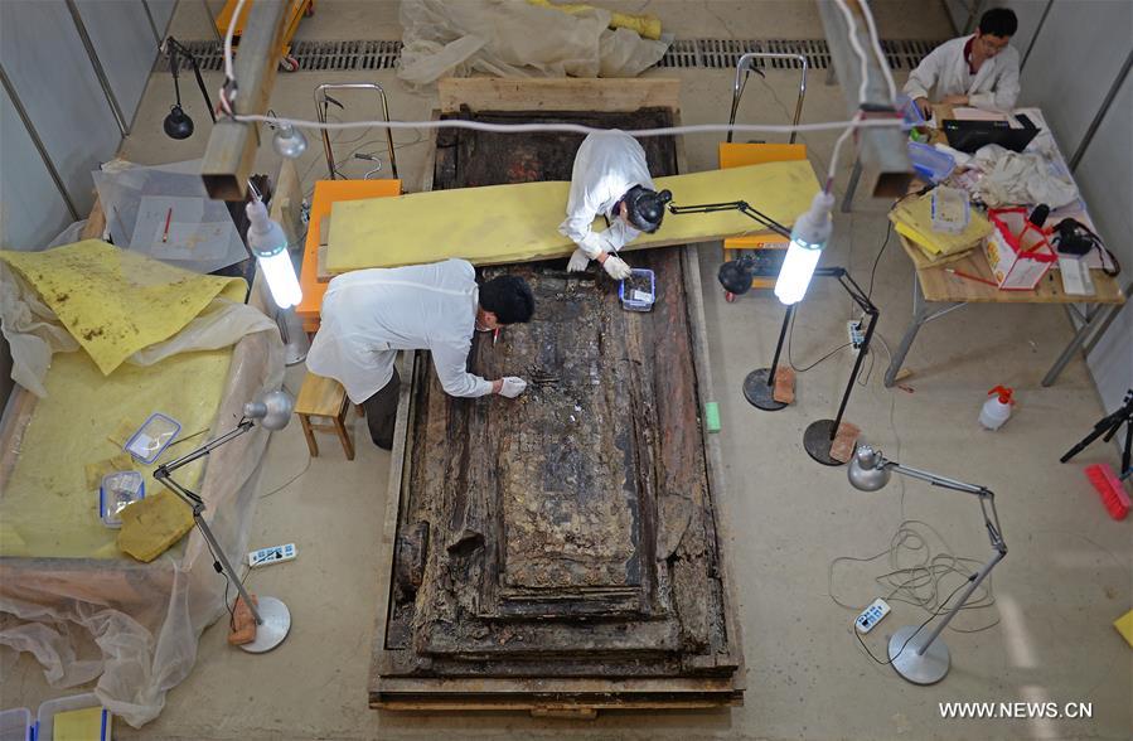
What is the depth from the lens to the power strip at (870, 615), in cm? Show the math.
Opposite edges: (856, 630), (886, 601)
Physical size across the line of sight ≈ 18.8 cm
Apparent size = √((886 - 856)² + (630 - 601)²) = 42 px
Focal length ≈ 990 px
Depth = focal length · physical size / apparent size = 990 · 18.8 / 42 = 443.1 cm
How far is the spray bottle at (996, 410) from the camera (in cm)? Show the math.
Opposite edges: (1004, 386), (988, 430)
Physical size across the line of sight ≈ 23.4 cm
Apparent size = √((1004 - 988)² + (430 - 386)²) = 47 px
Depth = focal length · physical size / apparent size = 990 · 23.4 / 47 = 492.9 cm
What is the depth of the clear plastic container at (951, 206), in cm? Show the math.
Opposite edges: (951, 186), (951, 234)
Physical size across the line of sight ≈ 23.1 cm
Apparent size = 234 - 186 = 48 px
Depth = focal length · physical size / apparent size = 990 · 23.1 / 48 = 476.4 cm
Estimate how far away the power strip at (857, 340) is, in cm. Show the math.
Opposite edges: (851, 319), (856, 356)
Physical size across the line of sight ≈ 19.9 cm
Apparent size = √((856 - 851)² + (356 - 319)²) = 37 px
Depth = focal length · physical size / apparent size = 990 · 19.9 / 37 = 532.5 cm
